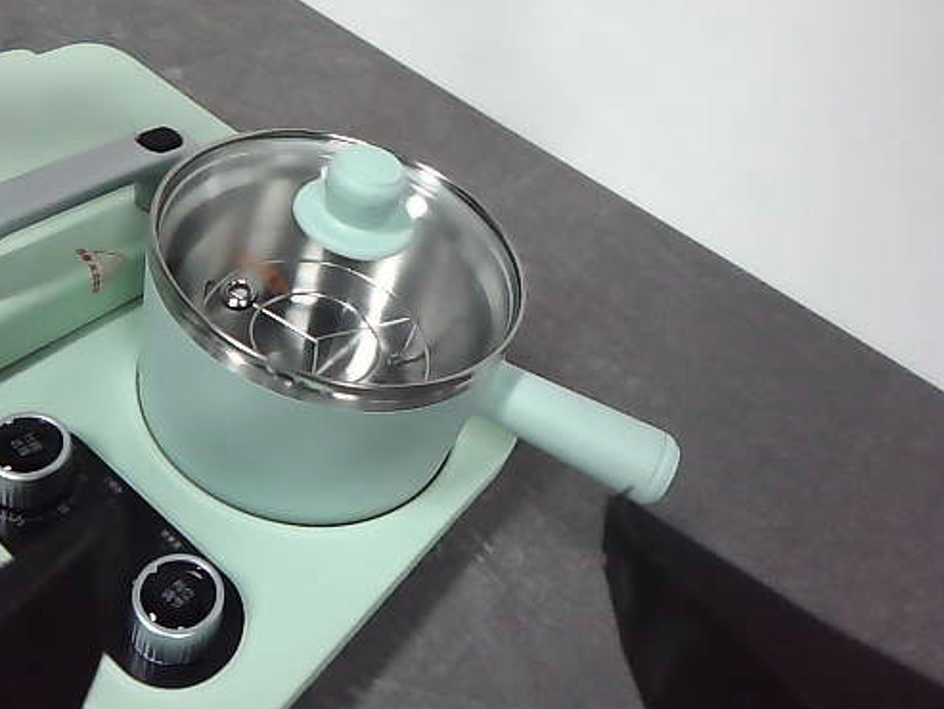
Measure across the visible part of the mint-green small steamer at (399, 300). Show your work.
Real size ≈ 14.7 cm
Endpoints: (389, 155), (414, 495)
Apparent size = √((414 − 389)² + (495 − 155)²) = 341 px
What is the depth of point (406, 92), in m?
0.764
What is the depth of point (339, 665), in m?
0.383
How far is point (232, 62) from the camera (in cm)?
72.7
